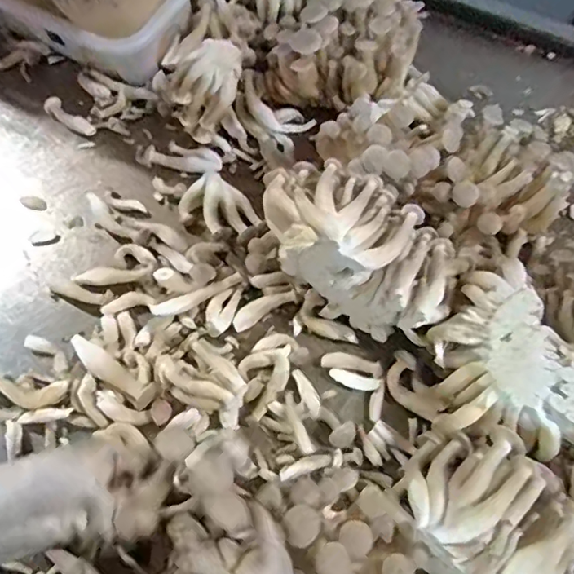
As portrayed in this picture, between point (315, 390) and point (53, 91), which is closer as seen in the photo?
point (315, 390)

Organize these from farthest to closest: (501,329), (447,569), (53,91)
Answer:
1. (53,91)
2. (501,329)
3. (447,569)

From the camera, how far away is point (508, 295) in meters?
0.47

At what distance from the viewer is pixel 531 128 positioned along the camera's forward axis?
0.55 m

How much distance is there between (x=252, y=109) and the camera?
25.32 inches

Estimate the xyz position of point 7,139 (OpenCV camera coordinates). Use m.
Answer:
(-0.352, -0.187, 0.663)

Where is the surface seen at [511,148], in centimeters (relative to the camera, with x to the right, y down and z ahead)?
(23.0, -14.2, 53.9)

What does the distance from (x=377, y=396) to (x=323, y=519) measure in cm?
15.6

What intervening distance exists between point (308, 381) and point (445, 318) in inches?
5.82

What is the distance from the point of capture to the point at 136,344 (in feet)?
1.75

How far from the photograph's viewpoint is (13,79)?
0.70 meters

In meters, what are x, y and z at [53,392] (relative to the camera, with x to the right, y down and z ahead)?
(-0.228, 0.103, 0.512)

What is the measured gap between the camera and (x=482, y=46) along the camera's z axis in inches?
29.37

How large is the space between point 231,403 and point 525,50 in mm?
636

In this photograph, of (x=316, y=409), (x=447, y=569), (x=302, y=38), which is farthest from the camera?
(x=302, y=38)

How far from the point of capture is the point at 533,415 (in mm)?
430

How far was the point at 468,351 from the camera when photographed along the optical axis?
47.3 centimetres

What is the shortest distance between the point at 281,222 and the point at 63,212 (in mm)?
308

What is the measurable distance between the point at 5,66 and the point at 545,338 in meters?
0.74

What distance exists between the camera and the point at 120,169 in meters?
0.64

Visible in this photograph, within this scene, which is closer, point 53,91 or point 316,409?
point 316,409

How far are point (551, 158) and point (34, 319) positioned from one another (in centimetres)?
55.9
